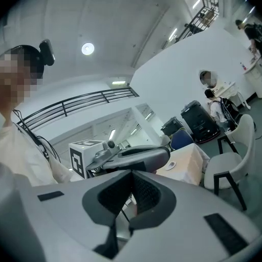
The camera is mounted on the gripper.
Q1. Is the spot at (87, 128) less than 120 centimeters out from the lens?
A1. no

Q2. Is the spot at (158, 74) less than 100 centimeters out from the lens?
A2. no

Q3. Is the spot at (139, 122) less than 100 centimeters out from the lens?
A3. no

